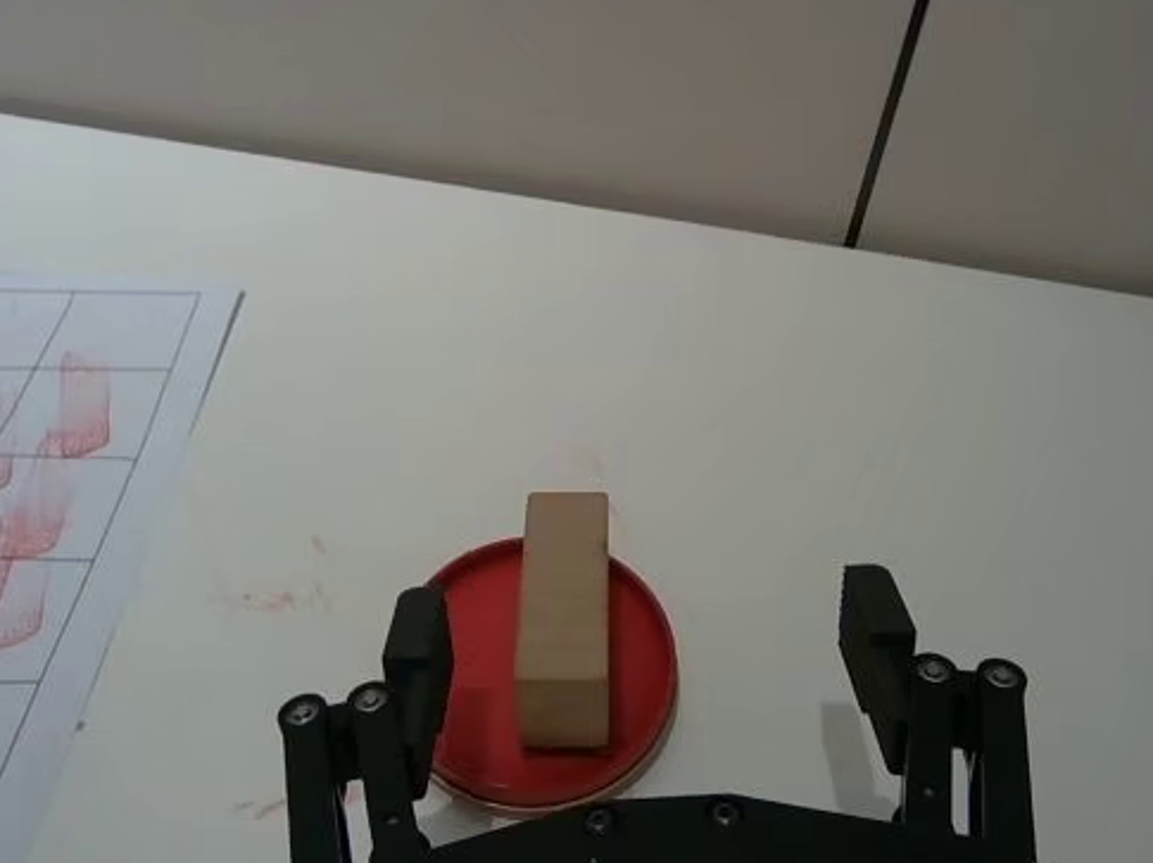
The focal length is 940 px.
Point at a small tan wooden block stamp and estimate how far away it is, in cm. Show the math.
Location: (564, 612)
Endpoints: (562, 493), (562, 747)
Size in the image = 747 − 493 = 254 px
Real size ≈ 5.2 cm
Distance = focal length × real size ÷ size in the image = 940 × 5.2 ÷ 254 = 19.2 cm
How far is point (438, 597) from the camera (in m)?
0.168
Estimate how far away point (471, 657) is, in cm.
20.7
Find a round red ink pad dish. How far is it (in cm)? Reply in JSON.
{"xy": [643, 685], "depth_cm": 20.4}
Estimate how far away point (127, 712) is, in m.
0.207
